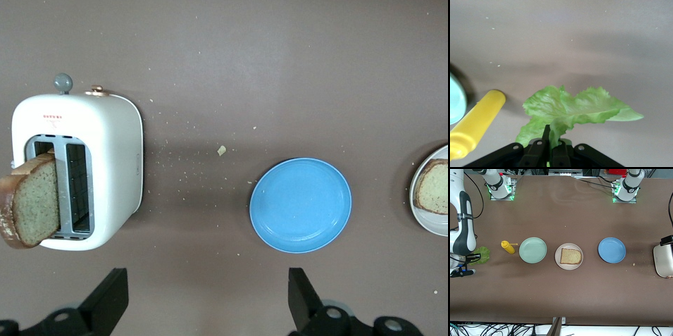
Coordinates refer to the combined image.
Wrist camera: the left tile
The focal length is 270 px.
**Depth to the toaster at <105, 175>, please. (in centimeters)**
36.7 cm

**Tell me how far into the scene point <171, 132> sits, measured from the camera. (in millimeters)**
511 mm

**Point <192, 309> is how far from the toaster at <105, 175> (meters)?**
0.401 m

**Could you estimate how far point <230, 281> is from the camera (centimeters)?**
58.9 cm

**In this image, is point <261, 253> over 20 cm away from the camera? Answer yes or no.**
yes

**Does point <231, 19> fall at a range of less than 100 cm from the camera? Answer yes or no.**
yes

